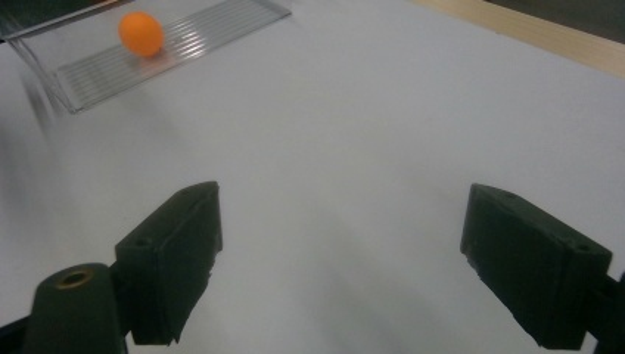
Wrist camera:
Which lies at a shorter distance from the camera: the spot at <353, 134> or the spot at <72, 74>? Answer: the spot at <353, 134>
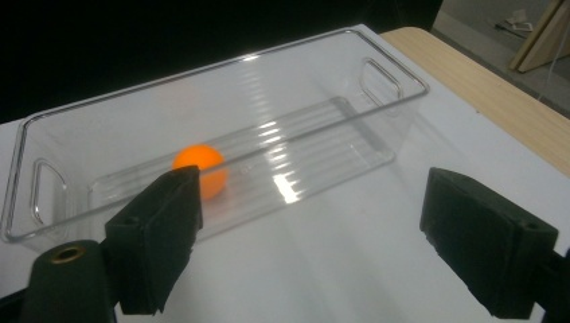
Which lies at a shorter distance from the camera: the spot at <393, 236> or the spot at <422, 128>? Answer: the spot at <393, 236>
